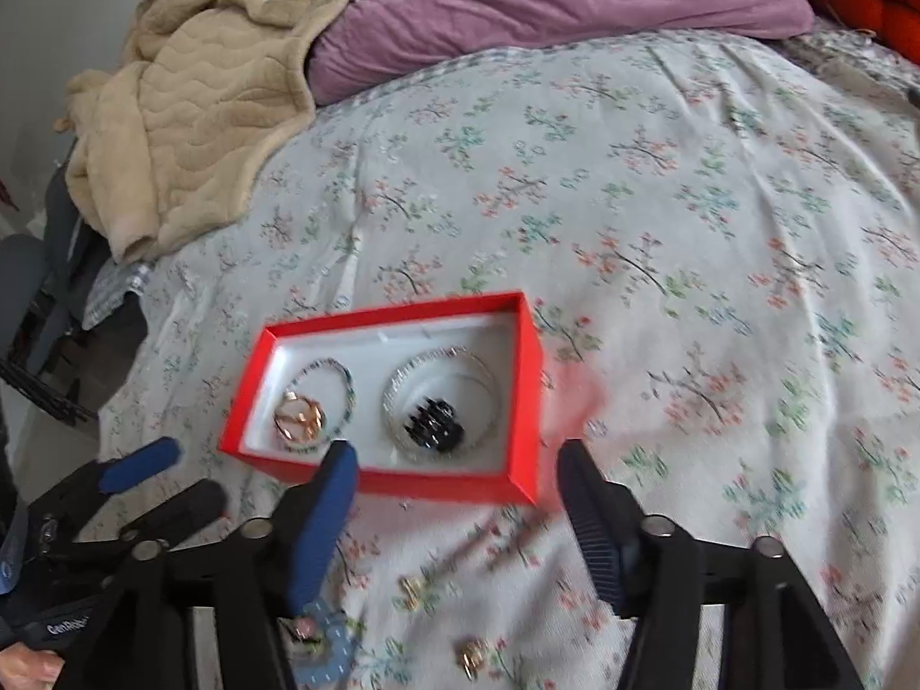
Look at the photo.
Estimate the width of the black toothed hair clip near x=436, y=420: is it below 3.8 centimetres? True or false?
True
How should the shallow rectangular red cardboard box near x=406, y=482 be displaced, using the camera's left/right, up/down and forward/back directions, so that it sits where the black toothed hair clip near x=436, y=420 is? Give it in cm. A rough figure will do.
Right 1 centimetre; up 3 centimetres; forward 1 centimetre
